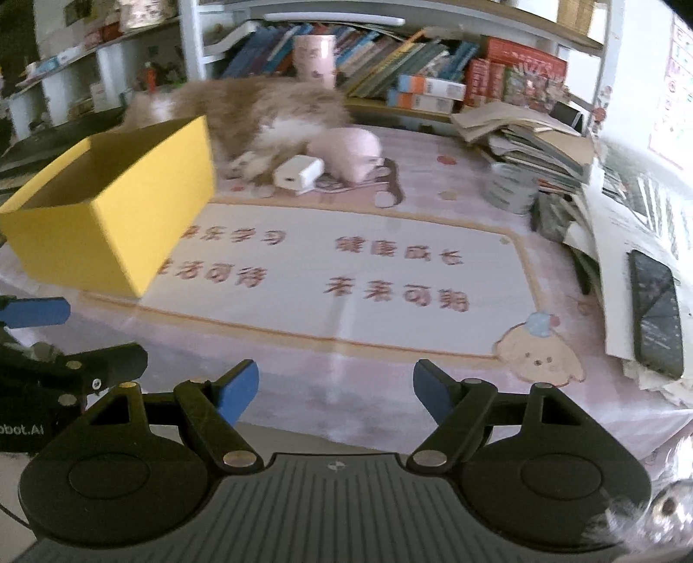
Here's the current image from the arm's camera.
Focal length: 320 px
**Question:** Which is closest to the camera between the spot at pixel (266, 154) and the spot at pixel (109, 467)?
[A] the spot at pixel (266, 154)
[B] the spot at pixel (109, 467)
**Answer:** B

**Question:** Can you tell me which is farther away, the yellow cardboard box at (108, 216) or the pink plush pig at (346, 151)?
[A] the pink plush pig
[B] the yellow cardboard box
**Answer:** A

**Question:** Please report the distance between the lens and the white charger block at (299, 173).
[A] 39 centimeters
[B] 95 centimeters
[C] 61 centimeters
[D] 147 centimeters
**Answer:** A

